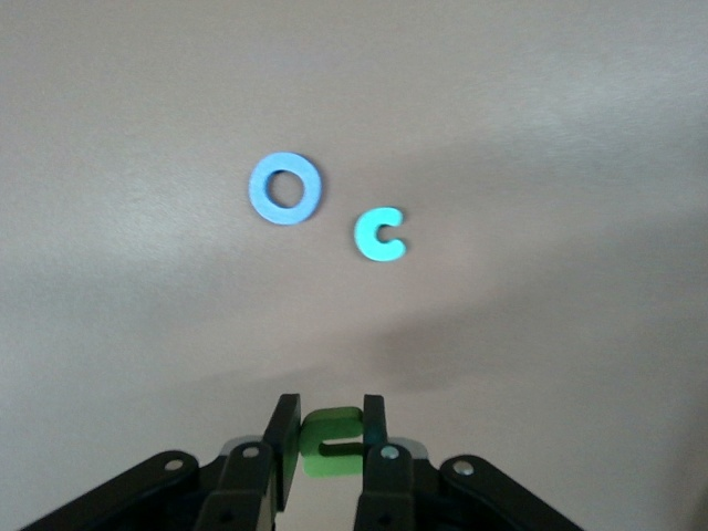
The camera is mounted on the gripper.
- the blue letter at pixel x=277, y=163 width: 3 centimetres.
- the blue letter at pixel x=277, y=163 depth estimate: 19 centimetres.
